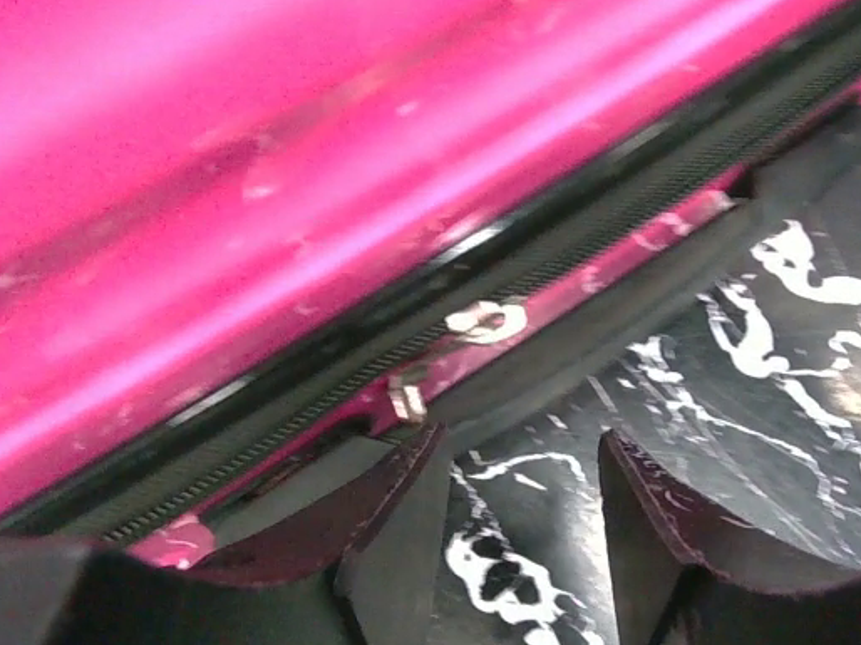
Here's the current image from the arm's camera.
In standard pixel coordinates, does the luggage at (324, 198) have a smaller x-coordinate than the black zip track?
no
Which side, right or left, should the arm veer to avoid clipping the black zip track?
right
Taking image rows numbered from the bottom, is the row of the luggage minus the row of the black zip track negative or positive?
positive
